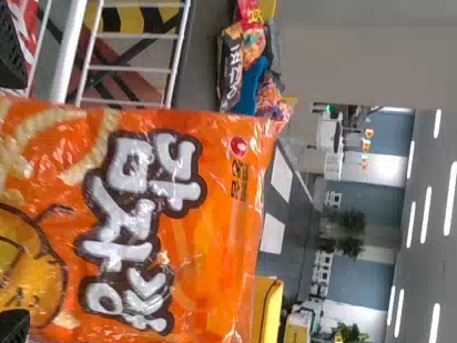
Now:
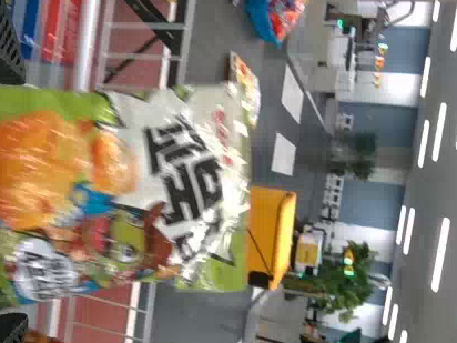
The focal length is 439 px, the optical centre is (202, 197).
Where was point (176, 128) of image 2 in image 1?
out of view
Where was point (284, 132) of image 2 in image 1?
[273, 212]
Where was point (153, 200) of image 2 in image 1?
out of view
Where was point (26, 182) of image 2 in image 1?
out of view
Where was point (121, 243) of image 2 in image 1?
out of view
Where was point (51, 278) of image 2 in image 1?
out of view
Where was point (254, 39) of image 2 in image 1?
hidden
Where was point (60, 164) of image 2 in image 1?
out of view
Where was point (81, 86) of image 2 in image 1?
hidden
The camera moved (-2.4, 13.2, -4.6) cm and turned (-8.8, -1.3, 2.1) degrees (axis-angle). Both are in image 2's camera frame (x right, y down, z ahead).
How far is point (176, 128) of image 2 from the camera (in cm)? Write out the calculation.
Match in image 1: out of view, so can't triangulate
Depth by eye ≈ 31.4 cm
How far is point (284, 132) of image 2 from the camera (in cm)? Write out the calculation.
Match in image 1: (273, 212)
Lens distortion: small
Without the rotation = (273, 212) rotated by (8.8, 1.3, -2.1) degrees = (283, 141)
Parallax in y = 141 − 132 = 9 px, too small to triangulate
Depth by eye ≈ 610.4 cm
